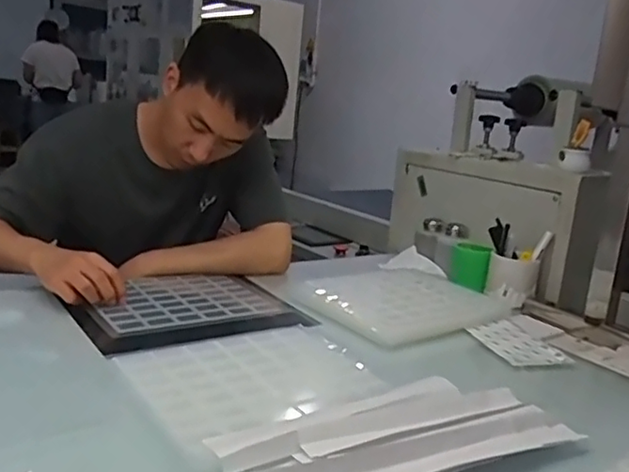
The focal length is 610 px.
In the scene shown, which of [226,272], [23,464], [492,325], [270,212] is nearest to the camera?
[23,464]

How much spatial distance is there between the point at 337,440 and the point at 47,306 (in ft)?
1.756

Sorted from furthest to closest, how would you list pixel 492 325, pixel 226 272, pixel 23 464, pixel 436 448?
1. pixel 226 272
2. pixel 492 325
3. pixel 436 448
4. pixel 23 464

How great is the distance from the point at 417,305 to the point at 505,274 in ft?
0.778

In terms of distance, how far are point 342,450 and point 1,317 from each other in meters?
0.551

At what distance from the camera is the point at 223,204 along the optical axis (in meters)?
1.293

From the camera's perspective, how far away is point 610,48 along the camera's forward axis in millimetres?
1041

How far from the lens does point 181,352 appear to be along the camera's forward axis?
756 mm

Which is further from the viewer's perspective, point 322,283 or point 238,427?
point 322,283

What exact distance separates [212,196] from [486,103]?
0.776 metres

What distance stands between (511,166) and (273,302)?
592 mm

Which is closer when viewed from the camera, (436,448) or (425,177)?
(436,448)

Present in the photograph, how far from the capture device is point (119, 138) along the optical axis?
120.2 centimetres

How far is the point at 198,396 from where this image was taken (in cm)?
64.7

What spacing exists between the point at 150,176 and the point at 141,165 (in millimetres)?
28

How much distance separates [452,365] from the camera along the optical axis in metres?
0.864

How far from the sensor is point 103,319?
2.899 ft

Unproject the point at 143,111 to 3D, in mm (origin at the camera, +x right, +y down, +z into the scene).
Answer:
(-340, -247, 1228)

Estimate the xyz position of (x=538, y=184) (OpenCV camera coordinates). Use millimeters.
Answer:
(432, -99, 1181)

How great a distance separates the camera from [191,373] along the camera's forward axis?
2.287ft

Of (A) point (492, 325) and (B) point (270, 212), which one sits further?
(B) point (270, 212)

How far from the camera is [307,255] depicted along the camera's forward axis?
1.687 metres

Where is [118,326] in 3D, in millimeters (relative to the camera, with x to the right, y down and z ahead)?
(-272, 126, 859)
